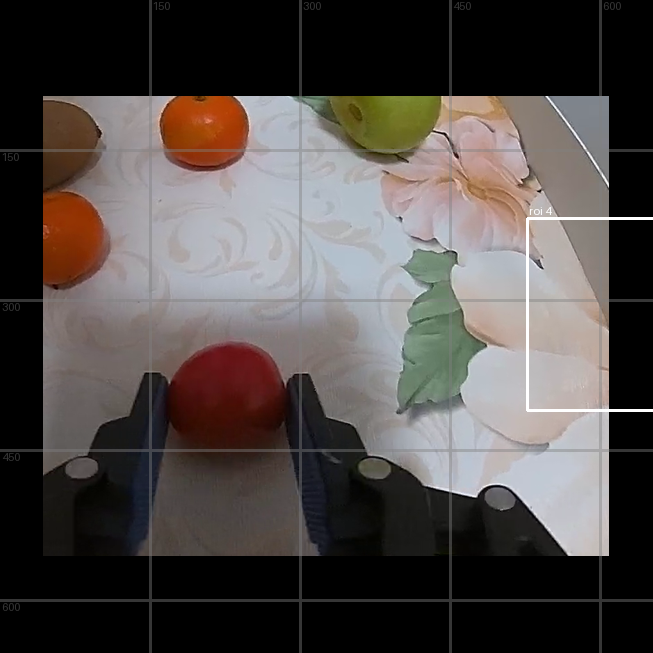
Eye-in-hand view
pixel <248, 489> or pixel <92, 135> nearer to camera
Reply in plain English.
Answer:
Looking at pixel <248, 489> and pixel <92, 135>, what sits nearer the lens is pixel <248, 489>.
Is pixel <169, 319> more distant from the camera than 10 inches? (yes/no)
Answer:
no
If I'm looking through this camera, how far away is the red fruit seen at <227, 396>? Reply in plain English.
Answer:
The red fruit seen at <227, 396> has a depth from the camera of 4.2 inches.
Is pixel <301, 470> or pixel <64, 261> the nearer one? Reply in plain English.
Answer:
In the comparison between pixel <301, 470> and pixel <64, 261>, the closer to the camera is pixel <301, 470>.
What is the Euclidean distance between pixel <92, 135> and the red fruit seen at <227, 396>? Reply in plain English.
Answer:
Pixel <92, 135> and the red fruit seen at <227, 396> sit about 5.3 inches from each other.
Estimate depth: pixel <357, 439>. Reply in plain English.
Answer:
The camera sees pixel <357, 439> at a depth of 3.9 inches.
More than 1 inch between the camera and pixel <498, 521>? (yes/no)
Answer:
yes
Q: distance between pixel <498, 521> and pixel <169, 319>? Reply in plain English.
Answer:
Going straight from pixel <498, 521> to pixel <169, 319> covers 4.6 inches.
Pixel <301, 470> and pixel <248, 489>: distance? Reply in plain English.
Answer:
The vector from pixel <301, 470> to pixel <248, 489> has a length of 1.0 inches.
